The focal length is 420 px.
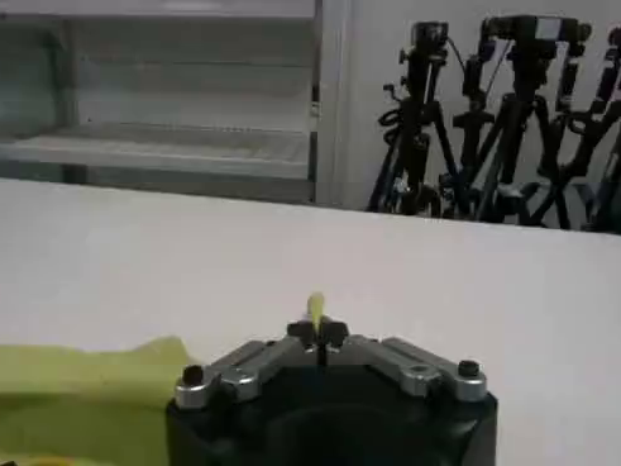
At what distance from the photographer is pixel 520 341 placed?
32.6 centimetres

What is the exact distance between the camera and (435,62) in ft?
3.027

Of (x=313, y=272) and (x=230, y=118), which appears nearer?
(x=313, y=272)

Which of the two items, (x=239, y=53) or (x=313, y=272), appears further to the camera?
(x=239, y=53)

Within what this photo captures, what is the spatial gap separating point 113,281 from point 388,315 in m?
0.256

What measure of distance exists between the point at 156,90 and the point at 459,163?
39.31 inches

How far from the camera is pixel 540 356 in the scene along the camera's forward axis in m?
0.311

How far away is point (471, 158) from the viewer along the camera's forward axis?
1.104 metres

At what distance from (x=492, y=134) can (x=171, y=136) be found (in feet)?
3.072

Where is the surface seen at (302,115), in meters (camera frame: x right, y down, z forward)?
(-0.025, -0.373, 1.347)

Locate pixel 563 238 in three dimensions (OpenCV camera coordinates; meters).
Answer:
(0.303, 0.007, 0.501)

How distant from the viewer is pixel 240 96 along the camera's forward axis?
1.359 meters

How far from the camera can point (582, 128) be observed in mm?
1186

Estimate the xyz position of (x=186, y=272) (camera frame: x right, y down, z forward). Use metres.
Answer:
(-0.121, 0.039, 0.408)

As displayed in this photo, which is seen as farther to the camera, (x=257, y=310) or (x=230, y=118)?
(x=230, y=118)

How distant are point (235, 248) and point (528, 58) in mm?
947

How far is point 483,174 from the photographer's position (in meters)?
1.149

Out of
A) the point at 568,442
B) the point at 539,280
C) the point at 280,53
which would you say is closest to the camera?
the point at 568,442

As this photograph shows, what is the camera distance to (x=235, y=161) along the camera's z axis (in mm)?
1058

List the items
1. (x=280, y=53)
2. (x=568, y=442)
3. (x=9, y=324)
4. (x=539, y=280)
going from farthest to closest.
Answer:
(x=280, y=53) → (x=539, y=280) → (x=9, y=324) → (x=568, y=442)

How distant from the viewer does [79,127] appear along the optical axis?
1.422 meters

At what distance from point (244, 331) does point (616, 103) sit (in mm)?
1180

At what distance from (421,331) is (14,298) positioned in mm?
352
